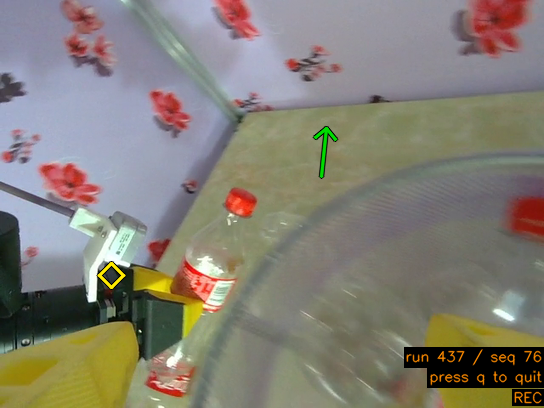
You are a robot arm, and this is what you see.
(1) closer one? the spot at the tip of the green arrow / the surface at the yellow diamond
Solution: surface at the yellow diamond
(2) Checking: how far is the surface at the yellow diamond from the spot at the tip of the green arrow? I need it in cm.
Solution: 48.9
